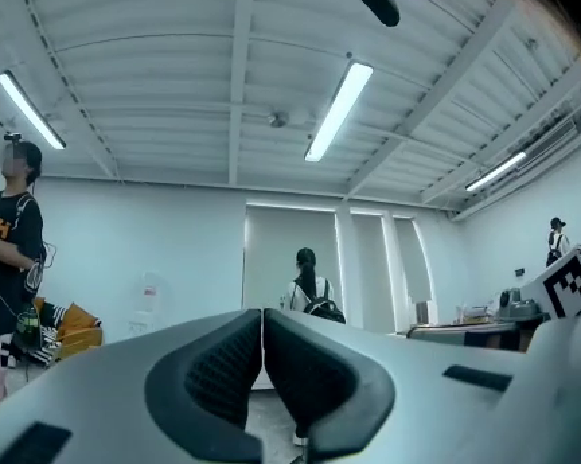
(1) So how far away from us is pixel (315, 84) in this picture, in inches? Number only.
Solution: 67.4
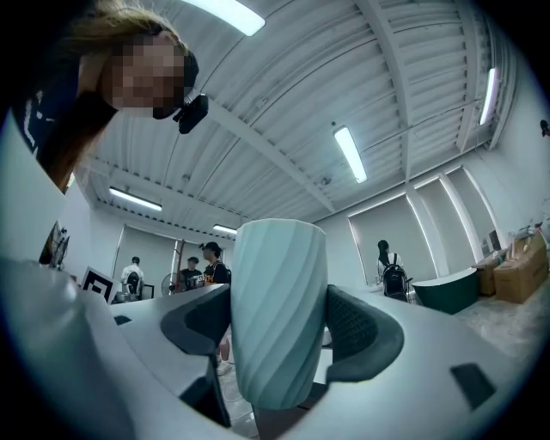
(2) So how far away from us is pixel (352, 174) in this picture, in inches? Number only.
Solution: 97.5
